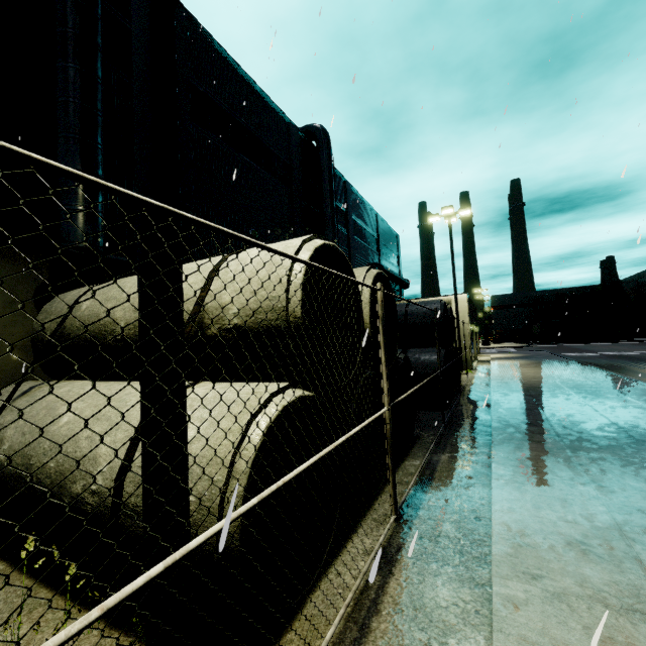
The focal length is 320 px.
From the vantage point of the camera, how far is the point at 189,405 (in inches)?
124

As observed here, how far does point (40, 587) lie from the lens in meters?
3.34

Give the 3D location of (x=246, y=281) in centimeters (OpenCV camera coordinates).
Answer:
(-86, -47, 363)

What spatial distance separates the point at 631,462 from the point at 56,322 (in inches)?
384

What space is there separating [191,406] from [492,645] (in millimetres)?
3147

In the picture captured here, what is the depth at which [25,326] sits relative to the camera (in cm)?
738

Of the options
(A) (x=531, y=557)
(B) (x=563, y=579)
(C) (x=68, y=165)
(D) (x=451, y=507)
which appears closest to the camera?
(B) (x=563, y=579)

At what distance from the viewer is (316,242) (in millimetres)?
3854

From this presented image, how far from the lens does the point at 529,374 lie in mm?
16312

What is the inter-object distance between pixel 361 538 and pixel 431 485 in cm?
180

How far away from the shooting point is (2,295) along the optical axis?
23.2ft

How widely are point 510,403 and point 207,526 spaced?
10.3 m

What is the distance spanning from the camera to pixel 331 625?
2.72m

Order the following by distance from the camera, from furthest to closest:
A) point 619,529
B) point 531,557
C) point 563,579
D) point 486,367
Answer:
point 486,367, point 619,529, point 531,557, point 563,579

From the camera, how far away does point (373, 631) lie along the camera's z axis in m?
2.64

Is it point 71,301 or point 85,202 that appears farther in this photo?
point 85,202

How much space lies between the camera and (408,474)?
18.4 feet

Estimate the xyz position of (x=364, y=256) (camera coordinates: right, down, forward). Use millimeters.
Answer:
(3735, -5894, 28797)

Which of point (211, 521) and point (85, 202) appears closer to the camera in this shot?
point (211, 521)

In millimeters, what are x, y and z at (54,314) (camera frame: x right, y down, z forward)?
(-4649, -148, 5582)

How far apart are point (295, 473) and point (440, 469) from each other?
4.44 metres

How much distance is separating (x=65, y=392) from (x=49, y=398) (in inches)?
7.1

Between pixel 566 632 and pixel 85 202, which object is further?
pixel 85 202
